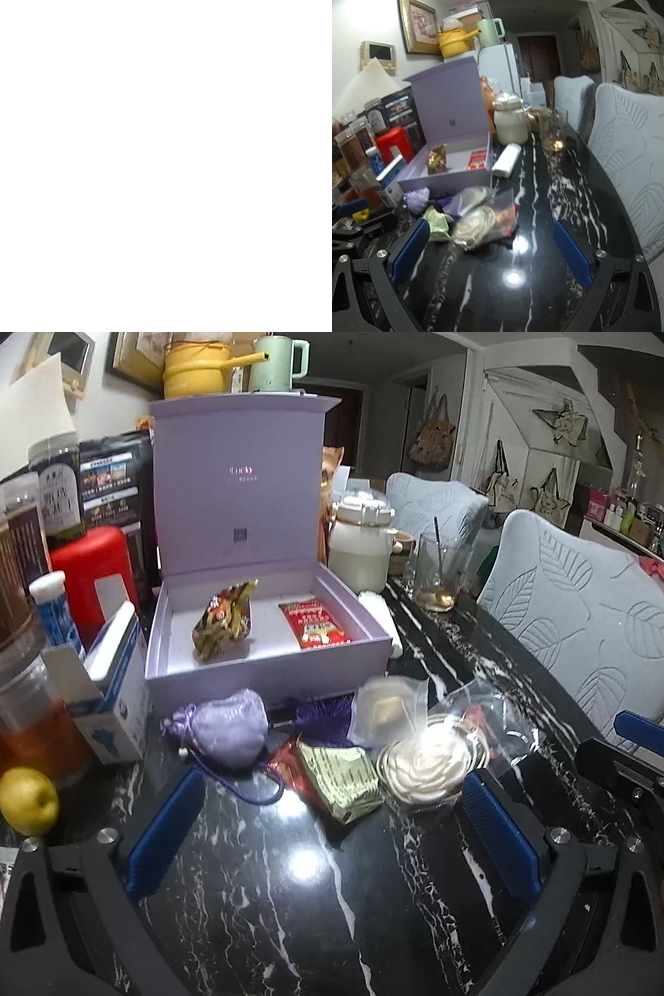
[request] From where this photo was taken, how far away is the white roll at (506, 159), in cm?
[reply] about 38.5 centimeters
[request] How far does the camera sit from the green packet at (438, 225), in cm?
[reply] about 23.7 centimeters
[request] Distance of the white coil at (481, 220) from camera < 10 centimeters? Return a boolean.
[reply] false
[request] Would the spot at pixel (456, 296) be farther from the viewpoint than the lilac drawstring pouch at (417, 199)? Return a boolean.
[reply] false
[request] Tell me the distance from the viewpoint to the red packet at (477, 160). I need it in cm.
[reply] about 42.0 centimeters
